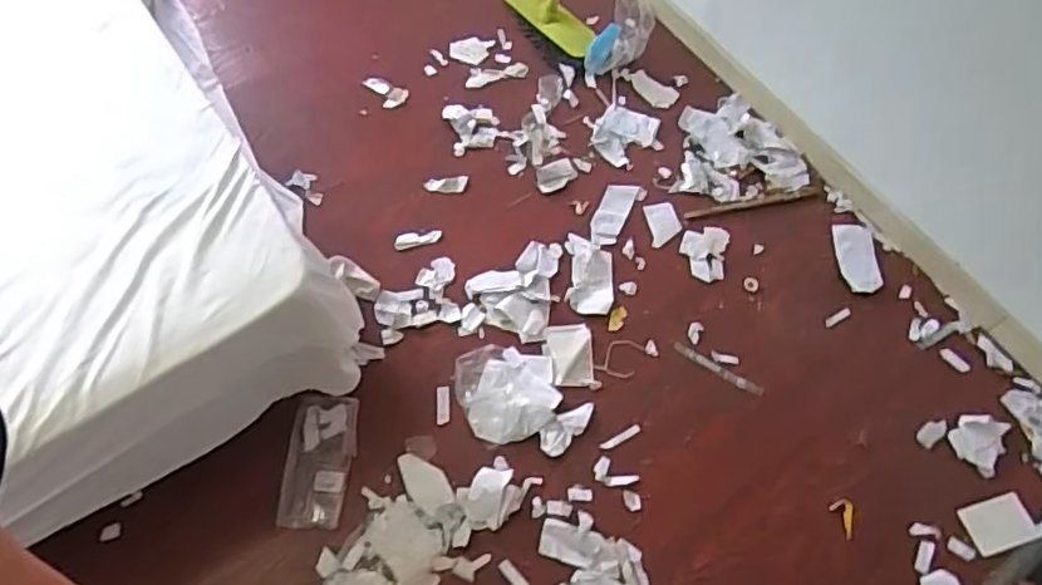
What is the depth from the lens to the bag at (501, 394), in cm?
162.3
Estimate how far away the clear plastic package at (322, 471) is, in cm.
152.3
